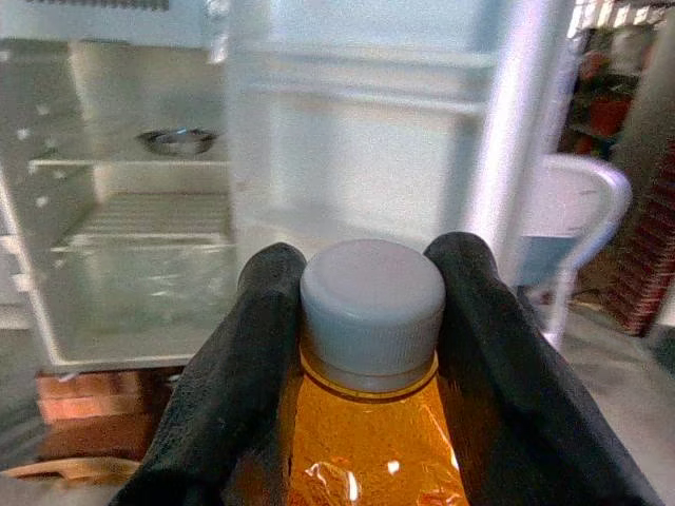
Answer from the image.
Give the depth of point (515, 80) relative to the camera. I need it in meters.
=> 0.42 m
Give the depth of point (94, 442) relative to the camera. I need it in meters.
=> 0.93 m
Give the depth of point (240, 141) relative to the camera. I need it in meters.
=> 0.61 m
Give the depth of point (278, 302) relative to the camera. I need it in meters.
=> 0.07 m
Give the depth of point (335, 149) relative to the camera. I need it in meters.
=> 0.61 m
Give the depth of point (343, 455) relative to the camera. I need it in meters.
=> 0.09 m
